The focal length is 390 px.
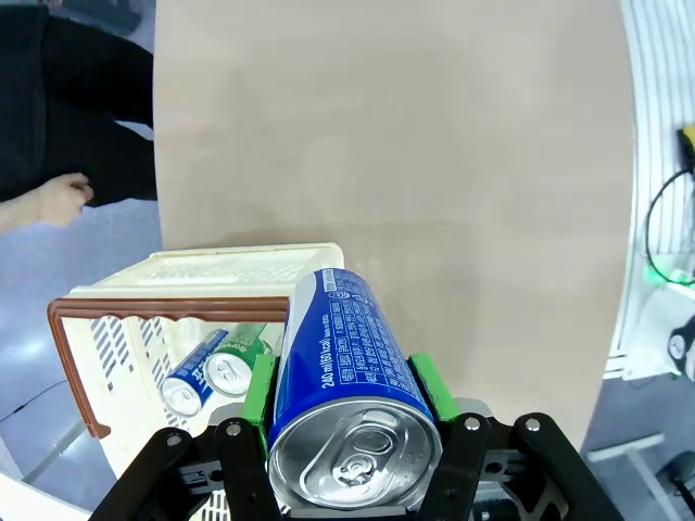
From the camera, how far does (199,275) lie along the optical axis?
1.187 feet

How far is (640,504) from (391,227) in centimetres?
247.0

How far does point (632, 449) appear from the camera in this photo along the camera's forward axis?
4.790 feet

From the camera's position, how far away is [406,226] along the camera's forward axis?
436mm

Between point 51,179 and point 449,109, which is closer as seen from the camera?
point 449,109

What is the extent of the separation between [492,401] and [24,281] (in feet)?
7.18

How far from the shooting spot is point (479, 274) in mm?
441

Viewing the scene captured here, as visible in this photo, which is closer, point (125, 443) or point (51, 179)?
point (125, 443)

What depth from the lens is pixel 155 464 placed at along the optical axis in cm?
8.4

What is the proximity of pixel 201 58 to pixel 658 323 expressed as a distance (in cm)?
78.3

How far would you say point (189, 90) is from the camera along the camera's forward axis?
1.373 feet

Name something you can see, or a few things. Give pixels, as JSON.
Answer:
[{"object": "basket", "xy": [186, 277]}]

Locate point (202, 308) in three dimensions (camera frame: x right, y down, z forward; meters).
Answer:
(-0.100, 0.029, 0.263)

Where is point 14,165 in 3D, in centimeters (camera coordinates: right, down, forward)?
(-51.3, -15.8, 43.9)

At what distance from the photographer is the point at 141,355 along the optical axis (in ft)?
1.39

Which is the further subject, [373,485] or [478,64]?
[478,64]

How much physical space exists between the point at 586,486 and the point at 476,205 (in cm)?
38.2

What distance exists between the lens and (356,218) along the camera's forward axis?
1.443ft
